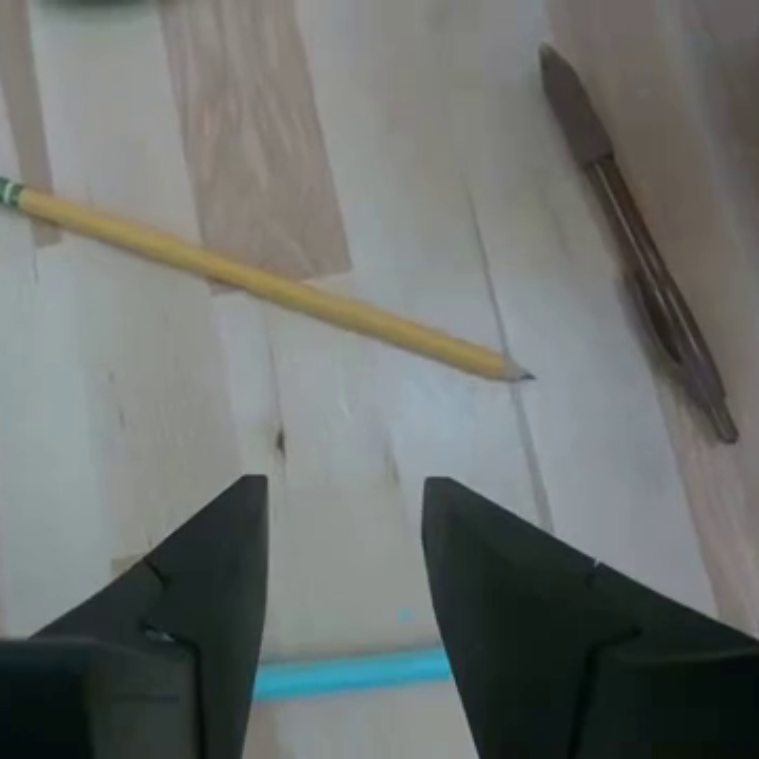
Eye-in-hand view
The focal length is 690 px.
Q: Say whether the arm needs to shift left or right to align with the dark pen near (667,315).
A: right
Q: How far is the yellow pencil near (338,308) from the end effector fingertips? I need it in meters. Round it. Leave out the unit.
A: 0.11
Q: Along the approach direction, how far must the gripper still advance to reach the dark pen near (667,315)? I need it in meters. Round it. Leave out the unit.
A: 0.12
